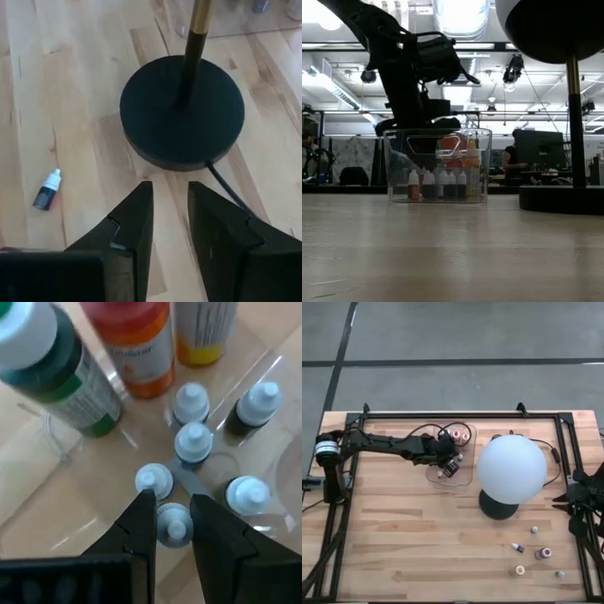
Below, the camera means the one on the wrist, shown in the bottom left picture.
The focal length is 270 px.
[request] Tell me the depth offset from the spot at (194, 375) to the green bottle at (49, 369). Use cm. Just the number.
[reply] -7.8
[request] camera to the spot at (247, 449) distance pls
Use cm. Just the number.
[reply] 16.1
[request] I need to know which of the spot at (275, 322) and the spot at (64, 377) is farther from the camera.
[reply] spot at (275, 322)
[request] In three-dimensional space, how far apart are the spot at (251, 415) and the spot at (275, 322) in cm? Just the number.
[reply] 8.6
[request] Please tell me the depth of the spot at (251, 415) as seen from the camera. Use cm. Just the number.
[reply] 12.7
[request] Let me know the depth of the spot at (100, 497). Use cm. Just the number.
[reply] 16.6
